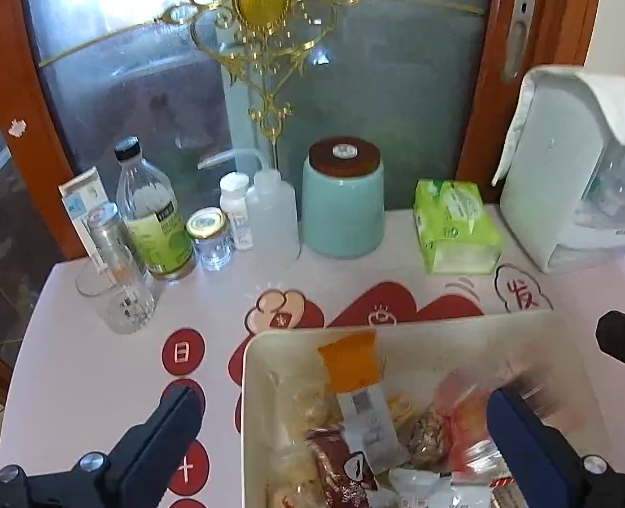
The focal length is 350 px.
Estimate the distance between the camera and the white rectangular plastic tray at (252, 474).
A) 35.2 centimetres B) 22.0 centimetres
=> B) 22.0 centimetres
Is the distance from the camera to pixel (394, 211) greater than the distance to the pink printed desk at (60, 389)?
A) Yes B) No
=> A) Yes
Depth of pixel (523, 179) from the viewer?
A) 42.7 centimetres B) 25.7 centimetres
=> A) 42.7 centimetres
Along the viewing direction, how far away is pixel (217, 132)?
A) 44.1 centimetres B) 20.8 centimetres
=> A) 44.1 centimetres
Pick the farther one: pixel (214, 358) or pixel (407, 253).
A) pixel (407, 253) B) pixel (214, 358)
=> A) pixel (407, 253)
